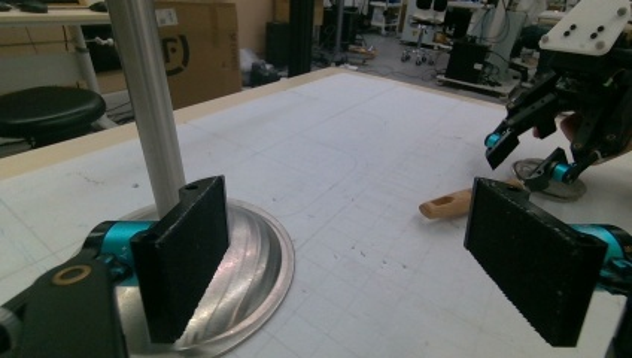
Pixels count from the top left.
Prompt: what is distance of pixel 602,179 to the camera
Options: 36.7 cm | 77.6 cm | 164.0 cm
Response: 36.7 cm

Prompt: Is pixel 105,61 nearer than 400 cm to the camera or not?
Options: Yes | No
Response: Yes

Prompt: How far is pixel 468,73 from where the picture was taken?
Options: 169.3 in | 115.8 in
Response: 115.8 in

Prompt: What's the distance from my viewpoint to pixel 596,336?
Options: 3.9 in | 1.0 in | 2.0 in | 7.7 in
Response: 7.7 in

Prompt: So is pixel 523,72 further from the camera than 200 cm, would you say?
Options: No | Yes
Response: Yes

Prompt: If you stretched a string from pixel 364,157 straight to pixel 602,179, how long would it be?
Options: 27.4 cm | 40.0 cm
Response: 27.4 cm

